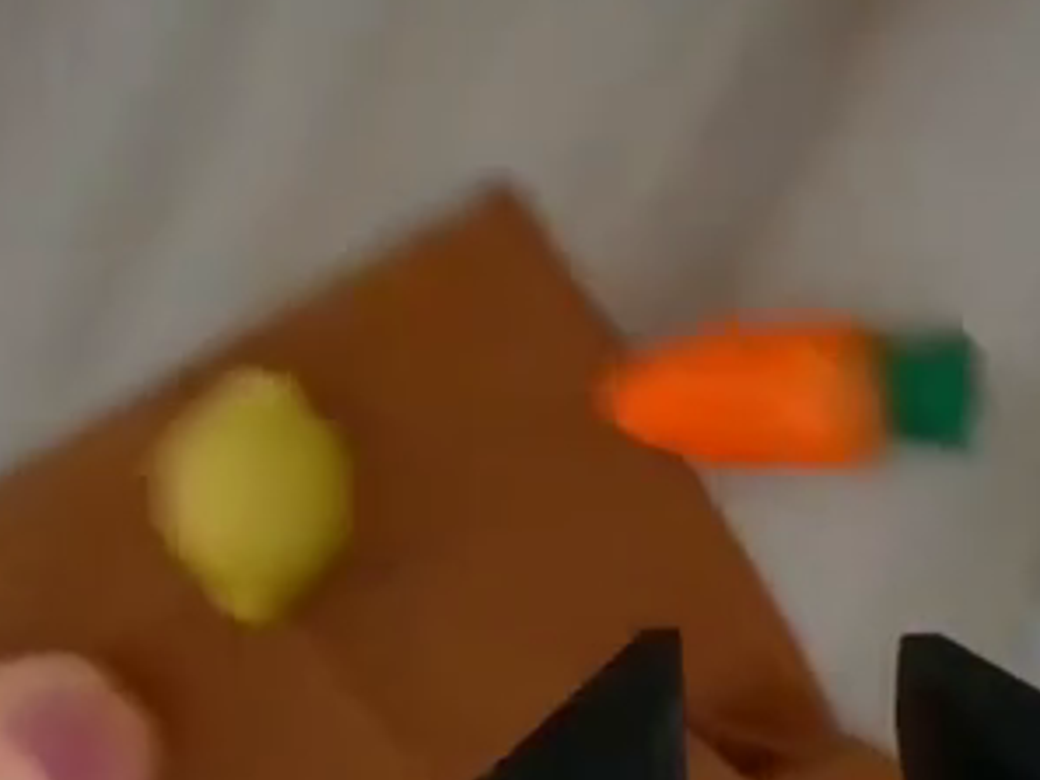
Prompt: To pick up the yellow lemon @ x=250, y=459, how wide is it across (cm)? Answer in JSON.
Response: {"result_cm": 4.8}

